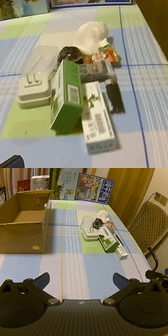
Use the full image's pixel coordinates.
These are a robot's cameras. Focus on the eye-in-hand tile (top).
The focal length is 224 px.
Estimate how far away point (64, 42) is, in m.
0.55
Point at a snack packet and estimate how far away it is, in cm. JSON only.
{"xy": [102, 55], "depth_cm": 45.1}
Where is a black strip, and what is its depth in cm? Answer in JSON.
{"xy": [115, 97], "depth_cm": 38.1}
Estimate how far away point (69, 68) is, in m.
0.36
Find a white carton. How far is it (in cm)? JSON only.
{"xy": [99, 127], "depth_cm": 30.9}
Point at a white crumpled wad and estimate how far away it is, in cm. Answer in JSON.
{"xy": [92, 36], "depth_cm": 48.2}
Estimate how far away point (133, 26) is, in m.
0.59
